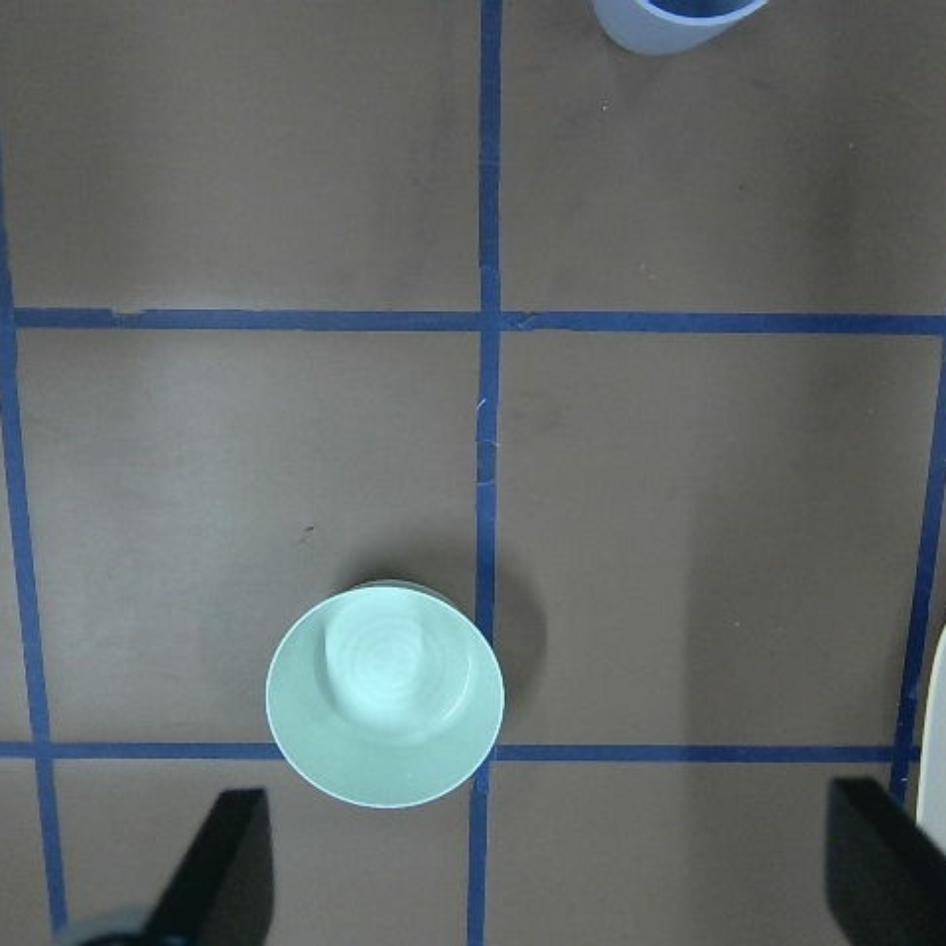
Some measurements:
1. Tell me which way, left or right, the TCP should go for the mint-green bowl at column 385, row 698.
Left.
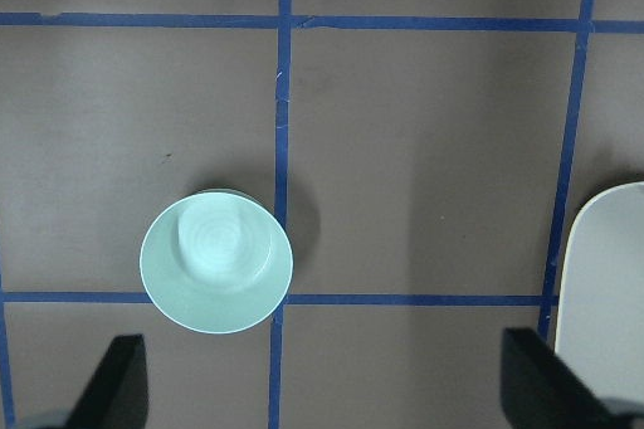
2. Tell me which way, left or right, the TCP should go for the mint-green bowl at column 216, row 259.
Left.
